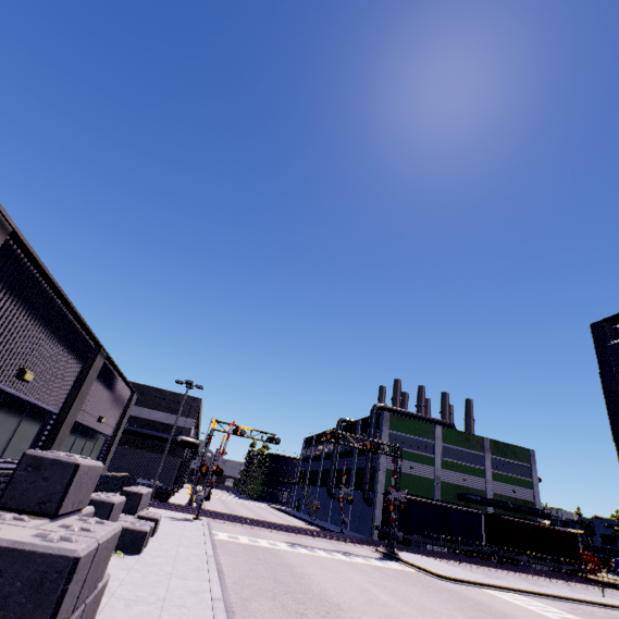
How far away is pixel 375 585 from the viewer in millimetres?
16900

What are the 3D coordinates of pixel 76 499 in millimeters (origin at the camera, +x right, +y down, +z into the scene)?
(-4636, 3827, 6999)

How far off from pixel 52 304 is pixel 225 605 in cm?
977

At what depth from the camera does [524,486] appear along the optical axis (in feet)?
158

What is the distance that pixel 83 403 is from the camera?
1275 cm

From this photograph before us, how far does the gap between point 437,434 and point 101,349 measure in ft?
150

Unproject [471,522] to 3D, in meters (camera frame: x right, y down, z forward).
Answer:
(18.52, 24.37, 38.77)

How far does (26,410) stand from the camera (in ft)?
32.1

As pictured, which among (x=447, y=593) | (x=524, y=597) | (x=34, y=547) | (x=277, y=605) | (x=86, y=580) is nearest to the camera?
(x=34, y=547)

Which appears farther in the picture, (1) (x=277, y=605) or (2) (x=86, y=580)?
(1) (x=277, y=605)

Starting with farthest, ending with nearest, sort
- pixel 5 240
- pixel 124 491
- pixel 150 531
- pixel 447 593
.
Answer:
pixel 447 593 → pixel 124 491 → pixel 150 531 → pixel 5 240

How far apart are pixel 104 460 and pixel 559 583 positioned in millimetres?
43069

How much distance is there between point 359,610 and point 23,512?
1171cm

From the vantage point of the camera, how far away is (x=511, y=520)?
40.1 m

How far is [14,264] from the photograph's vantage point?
7.42 meters

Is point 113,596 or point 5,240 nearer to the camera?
point 5,240

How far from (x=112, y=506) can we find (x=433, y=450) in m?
44.7

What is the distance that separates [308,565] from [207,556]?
6870 millimetres

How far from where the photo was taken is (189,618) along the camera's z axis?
8113 mm

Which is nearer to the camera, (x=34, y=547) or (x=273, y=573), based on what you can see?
(x=34, y=547)

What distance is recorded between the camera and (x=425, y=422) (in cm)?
4803

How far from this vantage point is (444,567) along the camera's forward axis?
2706 centimetres

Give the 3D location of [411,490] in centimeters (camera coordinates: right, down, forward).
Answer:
(1309, 2309, 4358)
